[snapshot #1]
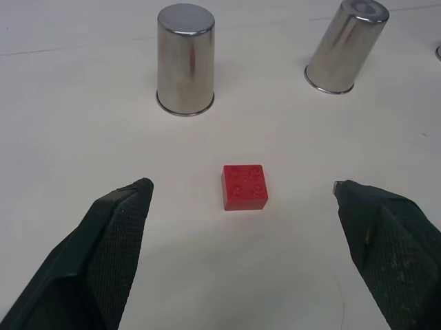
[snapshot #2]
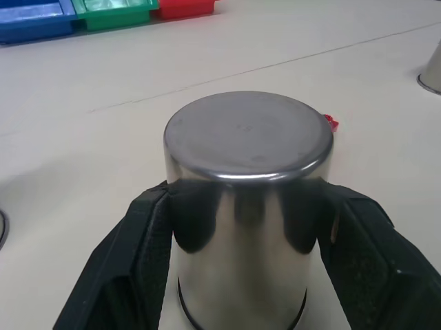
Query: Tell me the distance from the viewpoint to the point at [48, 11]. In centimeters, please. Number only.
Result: 37.0
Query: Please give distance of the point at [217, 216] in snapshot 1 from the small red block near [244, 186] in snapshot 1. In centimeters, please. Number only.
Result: 3.0
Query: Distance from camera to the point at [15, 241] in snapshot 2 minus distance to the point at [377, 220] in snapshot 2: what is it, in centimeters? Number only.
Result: 7.7
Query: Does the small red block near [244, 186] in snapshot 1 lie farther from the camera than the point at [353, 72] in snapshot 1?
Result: no
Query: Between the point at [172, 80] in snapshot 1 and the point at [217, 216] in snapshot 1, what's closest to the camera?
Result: point at [217, 216] in snapshot 1
